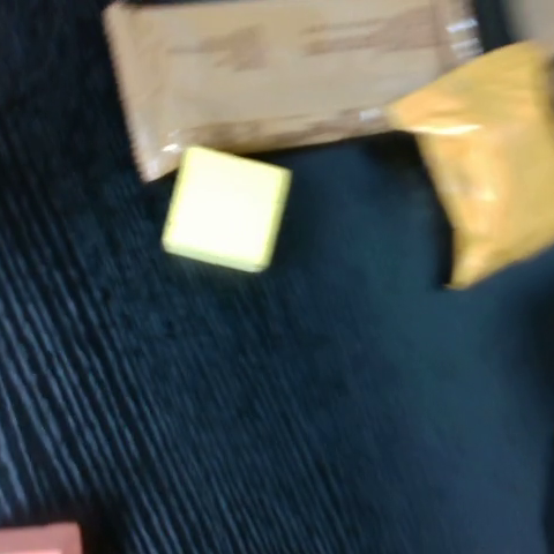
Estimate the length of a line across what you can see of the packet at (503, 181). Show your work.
Actual span ≈ 8.2 cm
Opposite edges: (464, 65), (529, 255)
Apparent span = sqrt((529 - 464)^2 + (255 - 65)^2) = 201 px
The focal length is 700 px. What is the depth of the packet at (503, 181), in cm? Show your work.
Depth = focal length * actual span / apparent span = 700 * 8.2 / 201 = 28.6 cm
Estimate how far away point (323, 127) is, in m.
0.281
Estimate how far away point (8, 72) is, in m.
0.262
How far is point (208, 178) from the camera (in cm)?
25.6
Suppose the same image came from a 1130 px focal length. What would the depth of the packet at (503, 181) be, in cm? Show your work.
Depth = focal length * actual span / apparent span = 1130 * 8.2 / 201 = 46.1 cm
